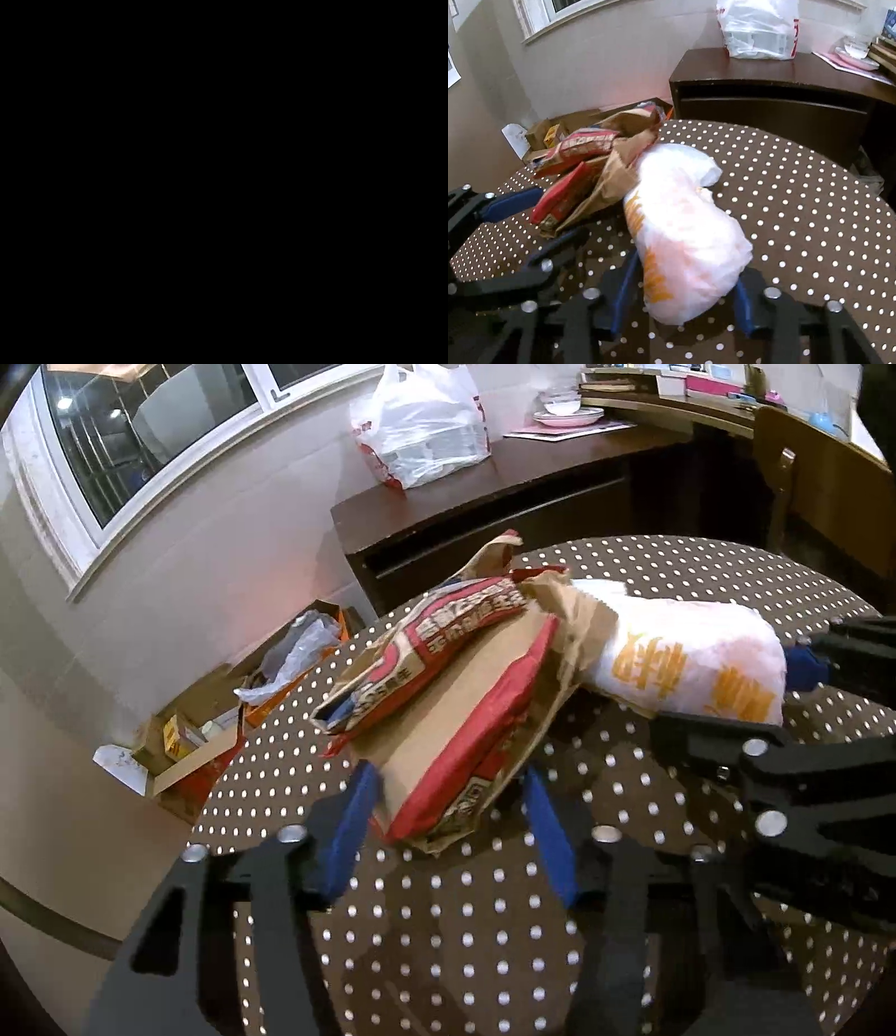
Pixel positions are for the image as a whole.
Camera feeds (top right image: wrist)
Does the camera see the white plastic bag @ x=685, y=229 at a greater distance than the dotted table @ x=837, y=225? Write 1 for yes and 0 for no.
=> 0
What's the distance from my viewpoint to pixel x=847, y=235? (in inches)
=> 4.3 in.
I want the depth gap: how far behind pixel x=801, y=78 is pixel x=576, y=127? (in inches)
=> 28.5 in.
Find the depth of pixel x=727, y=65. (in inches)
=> 21.9 in.
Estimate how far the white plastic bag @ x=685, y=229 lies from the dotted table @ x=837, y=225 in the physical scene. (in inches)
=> 4.4 in.
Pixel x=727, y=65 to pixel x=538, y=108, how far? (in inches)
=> 45.8 in.
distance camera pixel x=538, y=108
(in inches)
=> 44.7 in.
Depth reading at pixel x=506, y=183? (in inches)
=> 9.0 in.
